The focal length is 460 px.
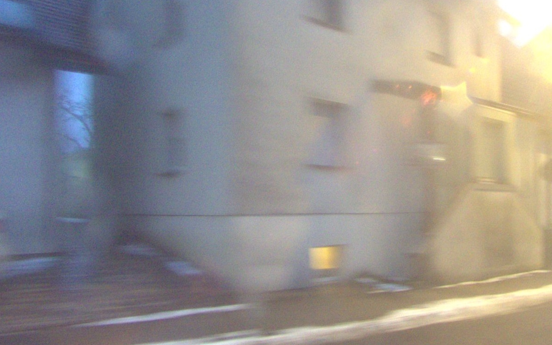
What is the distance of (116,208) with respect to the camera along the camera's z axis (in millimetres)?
12541

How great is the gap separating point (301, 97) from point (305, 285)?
3.37 m

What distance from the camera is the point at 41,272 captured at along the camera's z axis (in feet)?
28.9

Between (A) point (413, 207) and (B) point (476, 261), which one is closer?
(B) point (476, 261)

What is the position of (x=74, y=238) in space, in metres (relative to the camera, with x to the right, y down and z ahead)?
(-4.35, 1.39, 10.12)

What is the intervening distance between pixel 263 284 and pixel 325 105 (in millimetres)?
3655

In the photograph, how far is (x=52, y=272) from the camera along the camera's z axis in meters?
8.75

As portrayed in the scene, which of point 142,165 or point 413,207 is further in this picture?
point 142,165

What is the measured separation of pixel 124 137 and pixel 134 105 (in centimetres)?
102

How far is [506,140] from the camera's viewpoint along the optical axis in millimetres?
10358

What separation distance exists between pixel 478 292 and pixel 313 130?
4.17m

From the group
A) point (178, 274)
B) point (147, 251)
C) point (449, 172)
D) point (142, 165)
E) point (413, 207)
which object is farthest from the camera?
point (142, 165)

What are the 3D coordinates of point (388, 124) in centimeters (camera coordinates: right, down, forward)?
(246, -100, 996)

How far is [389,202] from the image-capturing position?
9849 millimetres

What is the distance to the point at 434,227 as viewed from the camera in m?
8.63

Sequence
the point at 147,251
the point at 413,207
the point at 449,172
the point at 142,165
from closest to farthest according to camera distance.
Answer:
the point at 449,172, the point at 147,251, the point at 413,207, the point at 142,165

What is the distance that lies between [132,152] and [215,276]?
4879mm

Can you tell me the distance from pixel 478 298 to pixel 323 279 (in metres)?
2.92

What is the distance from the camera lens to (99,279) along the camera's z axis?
24.2 ft

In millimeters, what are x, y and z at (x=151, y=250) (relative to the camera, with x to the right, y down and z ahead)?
(-2602, 1576, 9646)

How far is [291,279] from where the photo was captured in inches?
323

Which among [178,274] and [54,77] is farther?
[54,77]

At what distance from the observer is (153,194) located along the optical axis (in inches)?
407
